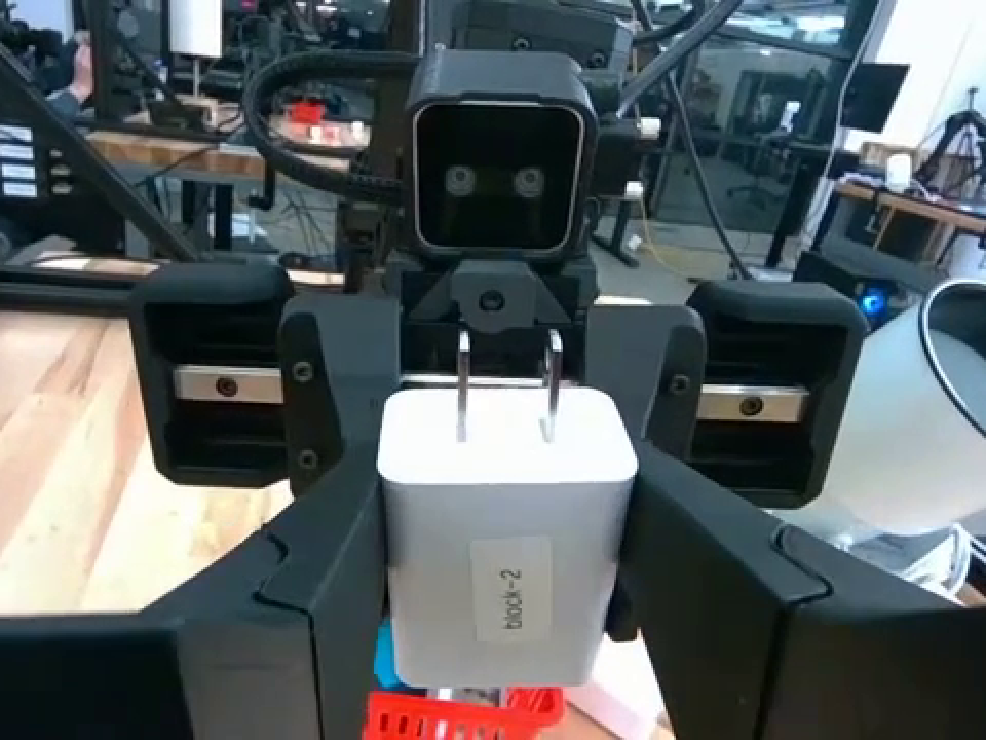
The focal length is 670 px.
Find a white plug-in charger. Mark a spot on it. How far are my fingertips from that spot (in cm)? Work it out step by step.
Where the fingertips would meet: pixel (516, 478), depth ≈ 10.9 cm
White plug-in charger: pixel (508, 482), depth ≈ 9.1 cm
Ahead = object depth - fingertip depth = 9.1 - 10.9 = -1.8 cm
Right of the fingertips ≈ -0.3 cm
Down from the fingertips ≈ -0.3 cm
Distance = sqrt(ahead^2 + right^2 + down^2) = sqrt((-1.8)^2 + (-0.3)^2 + (-0.3)^2) = 1.8 cm
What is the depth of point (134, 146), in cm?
147.4
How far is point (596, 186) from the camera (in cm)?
18.6
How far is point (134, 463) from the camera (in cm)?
42.3
